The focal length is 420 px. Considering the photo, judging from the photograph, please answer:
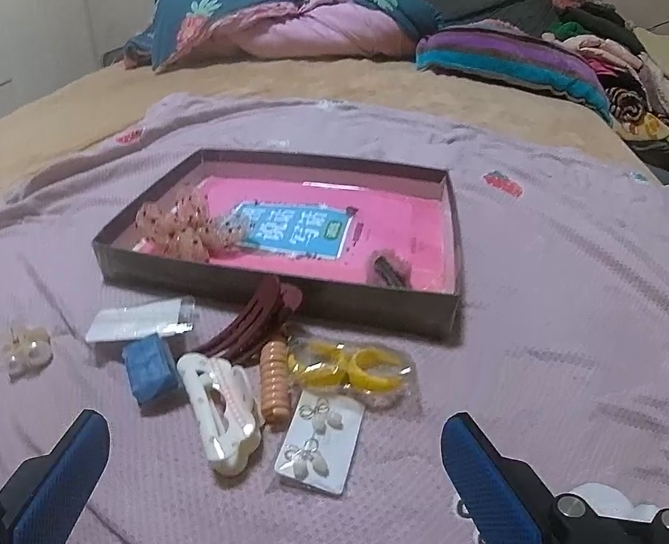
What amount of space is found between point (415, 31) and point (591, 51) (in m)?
0.73

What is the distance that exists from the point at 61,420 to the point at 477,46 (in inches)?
51.62

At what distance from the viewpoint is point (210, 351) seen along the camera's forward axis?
277 mm

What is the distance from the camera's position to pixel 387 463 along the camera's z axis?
0.22 meters

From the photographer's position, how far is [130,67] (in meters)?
1.43

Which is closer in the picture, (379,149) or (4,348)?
(4,348)

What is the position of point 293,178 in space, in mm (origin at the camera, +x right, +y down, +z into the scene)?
(-48, -113, 494)

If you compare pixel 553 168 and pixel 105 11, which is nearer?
pixel 553 168

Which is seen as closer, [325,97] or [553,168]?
[553,168]

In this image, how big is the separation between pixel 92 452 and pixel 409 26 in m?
1.45

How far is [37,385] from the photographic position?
0.798 ft

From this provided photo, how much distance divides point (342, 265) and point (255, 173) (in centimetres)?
20.5

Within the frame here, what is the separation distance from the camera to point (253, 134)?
0.60 metres

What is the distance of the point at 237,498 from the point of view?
198 mm

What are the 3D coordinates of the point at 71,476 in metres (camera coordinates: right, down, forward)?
(-0.060, 0.048, 0.075)

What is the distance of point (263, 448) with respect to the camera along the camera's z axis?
0.23 metres

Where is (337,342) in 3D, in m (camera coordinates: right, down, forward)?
(0.002, 0.047, 0.275)

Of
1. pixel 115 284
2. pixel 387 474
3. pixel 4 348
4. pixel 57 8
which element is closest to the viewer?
pixel 387 474

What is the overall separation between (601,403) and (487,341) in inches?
3.97

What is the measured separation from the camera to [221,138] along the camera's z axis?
0.59m

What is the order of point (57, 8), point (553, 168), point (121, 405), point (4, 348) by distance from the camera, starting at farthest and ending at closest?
point (57, 8) > point (553, 168) > point (4, 348) > point (121, 405)

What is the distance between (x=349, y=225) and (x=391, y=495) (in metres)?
0.27

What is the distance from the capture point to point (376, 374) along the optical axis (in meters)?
0.25
